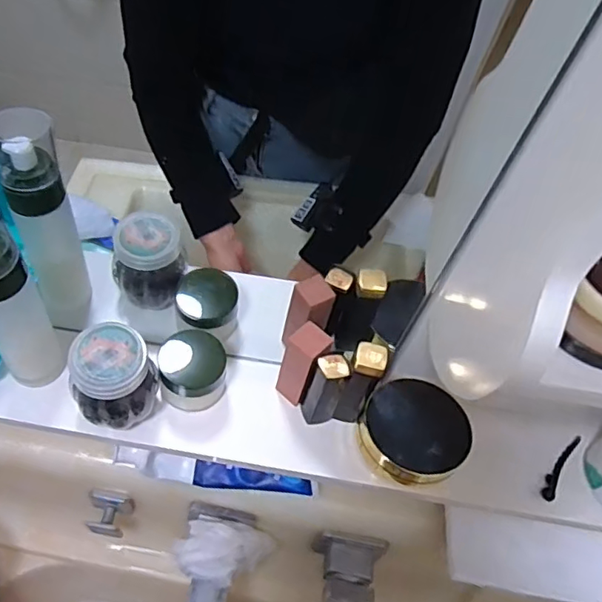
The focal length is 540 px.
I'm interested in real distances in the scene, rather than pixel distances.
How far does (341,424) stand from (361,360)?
0.263 ft

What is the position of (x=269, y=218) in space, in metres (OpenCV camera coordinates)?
(-0.064, -0.141, 0.954)

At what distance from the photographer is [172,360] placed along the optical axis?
65.9 centimetres

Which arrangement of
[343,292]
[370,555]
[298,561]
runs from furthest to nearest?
[298,561], [370,555], [343,292]

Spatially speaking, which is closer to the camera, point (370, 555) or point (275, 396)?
point (275, 396)

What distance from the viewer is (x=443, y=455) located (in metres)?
0.387

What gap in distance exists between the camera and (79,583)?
26.18 inches

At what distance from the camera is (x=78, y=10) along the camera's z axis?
173.5cm

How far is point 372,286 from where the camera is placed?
399 mm

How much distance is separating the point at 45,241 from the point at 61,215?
0.024 meters

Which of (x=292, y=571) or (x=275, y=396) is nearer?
(x=275, y=396)

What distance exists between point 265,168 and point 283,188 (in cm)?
6.5

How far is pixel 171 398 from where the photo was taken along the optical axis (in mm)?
401

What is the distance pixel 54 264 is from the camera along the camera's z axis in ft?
1.326

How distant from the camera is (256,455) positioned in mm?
396

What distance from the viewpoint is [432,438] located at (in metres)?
0.394

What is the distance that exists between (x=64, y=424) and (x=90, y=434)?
0.069 feet

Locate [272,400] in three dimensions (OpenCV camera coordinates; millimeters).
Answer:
(-25, 77, 417)

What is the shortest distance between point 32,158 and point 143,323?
0.172 meters

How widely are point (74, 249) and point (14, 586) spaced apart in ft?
1.441

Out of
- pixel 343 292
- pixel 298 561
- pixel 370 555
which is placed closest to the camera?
pixel 343 292

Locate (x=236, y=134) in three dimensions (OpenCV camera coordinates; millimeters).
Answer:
(-111, -266, 875)
